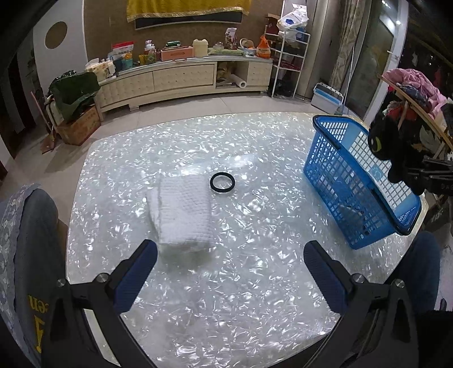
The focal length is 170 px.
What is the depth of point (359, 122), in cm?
63.2
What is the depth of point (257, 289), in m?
0.222
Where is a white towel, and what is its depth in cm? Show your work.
Location: (184, 212)
Edge pixels: (150, 216), (211, 209)
Apparent size = √((211 − 150)² + (216 − 209)²) = 61 px
Actual size ≈ 9.4 cm
Depth = focal length × actual size ÷ apparent size = 170 × 9.4 ÷ 61 = 26.2 cm
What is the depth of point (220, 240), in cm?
26.5
